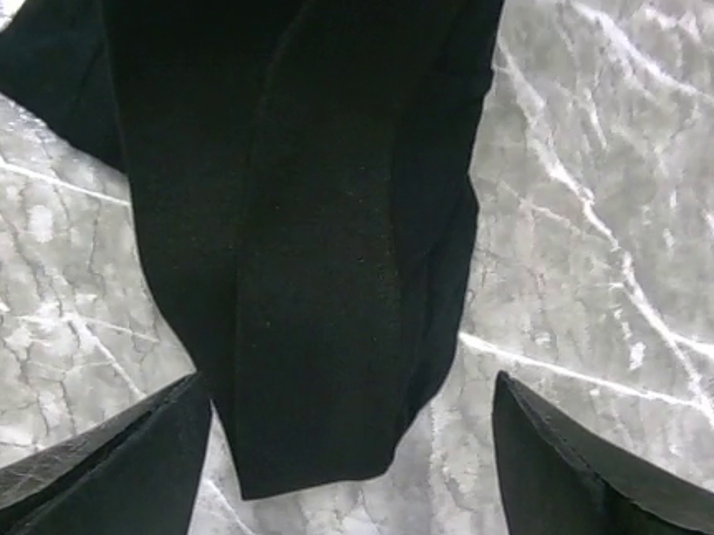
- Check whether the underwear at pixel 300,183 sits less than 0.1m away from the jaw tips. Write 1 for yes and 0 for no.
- 1
